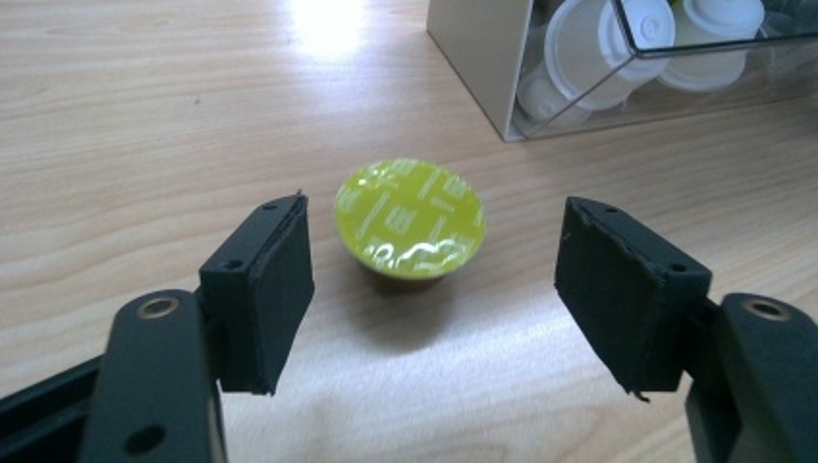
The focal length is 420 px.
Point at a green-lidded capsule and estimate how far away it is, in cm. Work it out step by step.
Location: (409, 218)
Opposite edges: (334, 218), (483, 218)
Size in pixels = 483 − 334 = 149 px
Real size ≈ 5.1 cm
Distance from the camera = focal length × real size ÷ size in pixels = 420 × 5.1 ÷ 149 = 14.4 cm
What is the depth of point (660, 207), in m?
0.21
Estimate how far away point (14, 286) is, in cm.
15.3
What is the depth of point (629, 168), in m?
0.23
